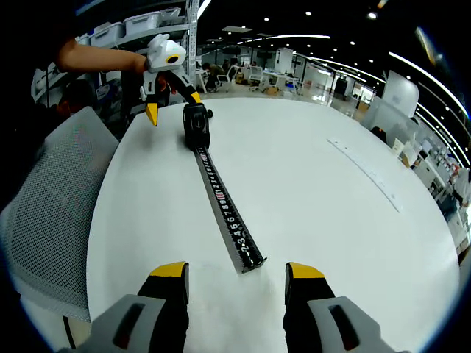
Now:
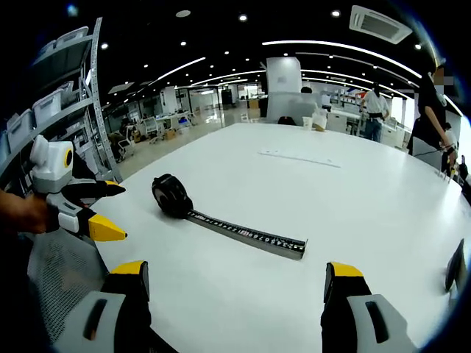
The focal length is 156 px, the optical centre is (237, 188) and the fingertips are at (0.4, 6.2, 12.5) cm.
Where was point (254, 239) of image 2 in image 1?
[220, 209]
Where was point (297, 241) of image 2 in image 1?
[256, 250]
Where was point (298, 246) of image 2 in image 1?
[250, 257]
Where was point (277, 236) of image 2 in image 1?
[244, 225]
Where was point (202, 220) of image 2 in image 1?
[202, 161]
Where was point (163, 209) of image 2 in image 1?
[185, 133]
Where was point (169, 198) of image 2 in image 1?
[188, 125]
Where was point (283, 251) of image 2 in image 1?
[232, 247]
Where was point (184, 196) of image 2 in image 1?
[203, 129]
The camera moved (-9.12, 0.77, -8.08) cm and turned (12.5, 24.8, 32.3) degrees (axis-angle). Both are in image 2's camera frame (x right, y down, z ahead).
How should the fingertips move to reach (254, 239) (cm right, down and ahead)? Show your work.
Same point in image 1: (220, 209)
Lens distortion: small
With the camera's turn undone = (220, 209) rotated by (-12.5, -24.8, -32.3) degrees = (172, 278)
Parallax in x = 172 - 254 = -82 px
Pixels from centre = 172 - 237 = -65 px
Depth = (focal length * move right - pixels from centre * move ahead) / parallax = (156 * (-9.12) - (-65) * (-8.08)) / (-82) = (-1422.72 - 525.2) / (-82) = -1947.92 / (-82) = 23.8 cm
Right of the camera ≈ 2.7 cm
Down from the camera ≈ 8.1 cm
Offset = (right, down, depth) - fingertips = (2.7, 8.1, 23.8) - (0.4, 6.2, 12.5) = (2.3, 1.9, 11.3) cm
Would the fingertips close on that exact spot? no
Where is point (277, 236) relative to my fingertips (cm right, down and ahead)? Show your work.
Same point in image 1: (244, 225)
Lens distortion: small
With the camera's turn undone = (244, 225) rotated by (-12.5, -24.8, -32.3) degrees = (207, 274)
Parallax in x = 207 - 277 = -70 px
Pixels from centre = 207 - 237 = -30 px
Depth = (focal length * move right - pixels from centre * move ahead) / parallax = (156 * (-9.12) - (-30) * (-8.08)) / (-70) = (-1422.72 - 242.4) / (-70) = -1665.12 / (-70) = 23.8 cm
Right of the camera ≈ 6.5 cm
Down from the camera ≈ 7.8 cm
Offset = (right, down, depth) - fingertips = (6.5, 7.8, 23.8) - (0.4, 6.2, 12.5) = (6.1, 1.6, 11.3) cm
Would the fingertips close on that exact spot? no
